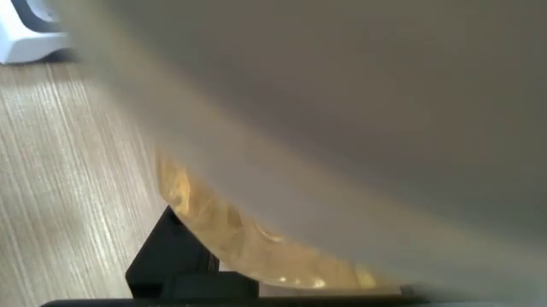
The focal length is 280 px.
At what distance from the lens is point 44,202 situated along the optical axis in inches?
10.14

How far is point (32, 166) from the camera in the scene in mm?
257

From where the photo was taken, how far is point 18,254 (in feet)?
0.78

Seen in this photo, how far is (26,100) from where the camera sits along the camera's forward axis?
10.35 inches

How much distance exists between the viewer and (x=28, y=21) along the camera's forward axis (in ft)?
0.84

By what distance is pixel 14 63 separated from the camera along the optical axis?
0.26m

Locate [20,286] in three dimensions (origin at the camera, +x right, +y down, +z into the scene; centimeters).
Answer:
(-21.4, 11.4, 23.6)

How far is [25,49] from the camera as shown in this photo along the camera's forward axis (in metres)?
0.26

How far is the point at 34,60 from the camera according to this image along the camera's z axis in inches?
10.81

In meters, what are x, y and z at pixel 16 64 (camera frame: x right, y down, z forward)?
(-0.243, -0.084, 0.264)

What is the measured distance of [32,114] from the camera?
0.26 metres
